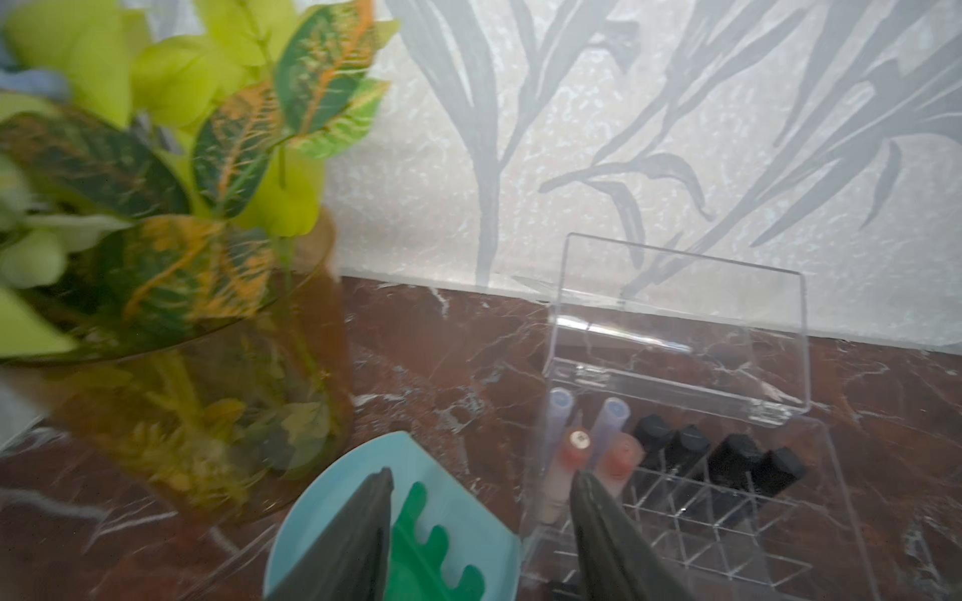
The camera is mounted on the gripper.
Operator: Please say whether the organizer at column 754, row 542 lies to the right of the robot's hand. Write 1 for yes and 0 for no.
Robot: 1
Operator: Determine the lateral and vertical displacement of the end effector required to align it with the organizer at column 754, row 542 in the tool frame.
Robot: Shift 207 millimetres to the right and 179 millimetres down.
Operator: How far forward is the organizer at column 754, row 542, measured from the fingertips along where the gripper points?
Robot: The organizer at column 754, row 542 is 85 millimetres ahead.
